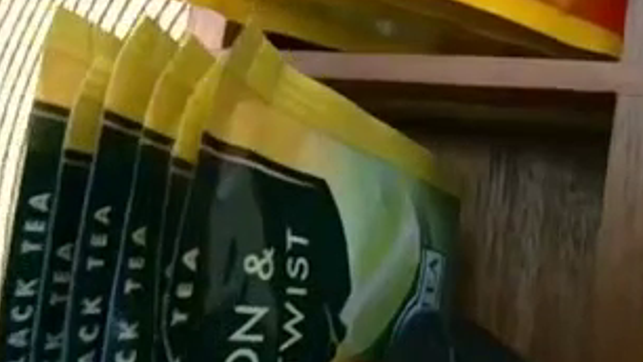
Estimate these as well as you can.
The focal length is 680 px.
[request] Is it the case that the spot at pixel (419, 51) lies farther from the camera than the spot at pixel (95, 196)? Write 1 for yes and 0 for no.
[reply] 1
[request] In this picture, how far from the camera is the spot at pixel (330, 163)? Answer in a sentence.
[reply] The estimated depth of the spot at pixel (330, 163) from the camera is 9.3 cm.
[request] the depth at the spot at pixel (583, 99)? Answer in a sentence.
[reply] Looking through the camera, the spot at pixel (583, 99) is about 9.4 cm away.
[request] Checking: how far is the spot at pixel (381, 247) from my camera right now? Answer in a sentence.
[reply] Relative to the camera, the spot at pixel (381, 247) sits at a depth of 9.7 cm.
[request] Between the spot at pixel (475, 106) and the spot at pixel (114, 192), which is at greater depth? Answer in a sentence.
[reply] In terms of distance to the camera, between the spot at pixel (475, 106) and the spot at pixel (114, 192) the larger belongs to the spot at pixel (475, 106).
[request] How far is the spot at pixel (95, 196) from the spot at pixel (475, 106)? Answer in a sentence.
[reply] As the crow flies, the spot at pixel (95, 196) to the spot at pixel (475, 106) is 5.9 cm.
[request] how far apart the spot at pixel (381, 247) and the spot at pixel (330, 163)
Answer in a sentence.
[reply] As the crow flies, the spot at pixel (381, 247) to the spot at pixel (330, 163) is 1.4 cm.
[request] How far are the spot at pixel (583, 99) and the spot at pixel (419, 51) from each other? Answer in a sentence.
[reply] The spot at pixel (419, 51) lies at a distance from the spot at pixel (583, 99) of about 2.7 cm.
